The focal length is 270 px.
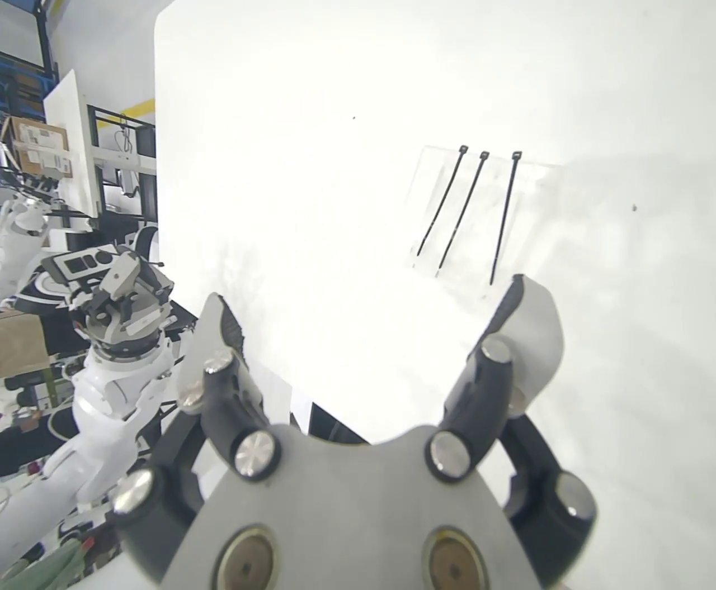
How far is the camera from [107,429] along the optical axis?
1.202 ft

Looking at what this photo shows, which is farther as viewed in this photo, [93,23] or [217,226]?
[93,23]

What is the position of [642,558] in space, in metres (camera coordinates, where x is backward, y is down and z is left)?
(-0.172, 0.195, -0.196)

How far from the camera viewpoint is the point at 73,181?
1.241 meters

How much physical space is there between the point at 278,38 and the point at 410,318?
37.8 cm

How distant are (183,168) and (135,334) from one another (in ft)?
1.169

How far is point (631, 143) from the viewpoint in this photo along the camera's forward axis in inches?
6.21

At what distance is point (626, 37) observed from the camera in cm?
15.1

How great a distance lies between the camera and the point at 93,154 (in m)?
1.136

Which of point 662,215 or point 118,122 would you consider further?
point 118,122

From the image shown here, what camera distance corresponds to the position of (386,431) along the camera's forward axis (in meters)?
0.286

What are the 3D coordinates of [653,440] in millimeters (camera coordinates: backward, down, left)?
(-168, 107, -195)

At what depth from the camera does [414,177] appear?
9.35 inches

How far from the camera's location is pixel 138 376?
352 mm

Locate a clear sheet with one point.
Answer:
(540, 187)

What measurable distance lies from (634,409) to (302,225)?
34.6 centimetres

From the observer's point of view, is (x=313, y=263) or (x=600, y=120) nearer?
(x=600, y=120)

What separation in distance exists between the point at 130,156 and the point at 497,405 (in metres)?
1.863
